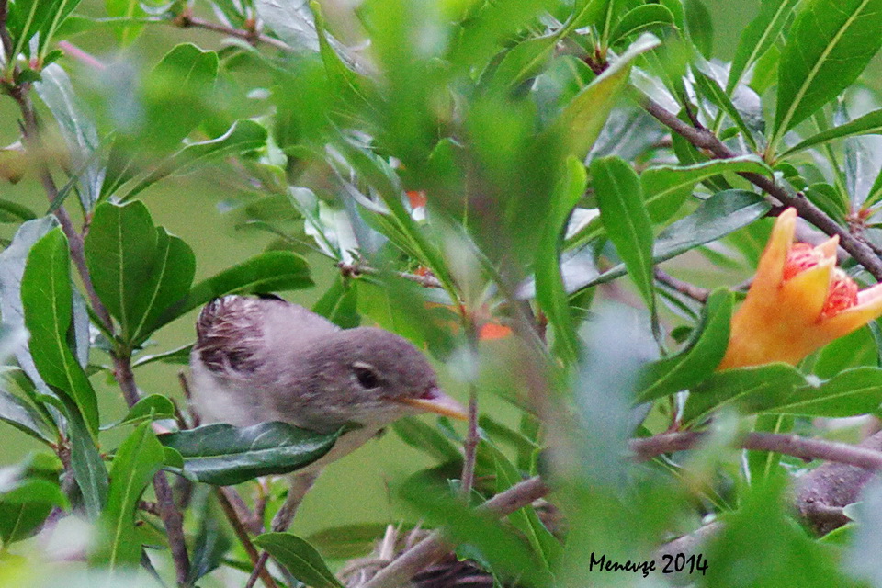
Length of the straight line joining the surface at (820, 77) and the small grey bird located at (306, 373)? Measure in m. Number only.
0.123
Is the small grey bird farther from the camera than the surface at (776, 378), or is it the other way around?
small grey bird
How far is the surface at (820, 503) from where the picture was taken? Measure in m. Number only.
0.257
So how far away from us is the surface at (820, 77) in this picture? Measure in m. Number only.
0.242
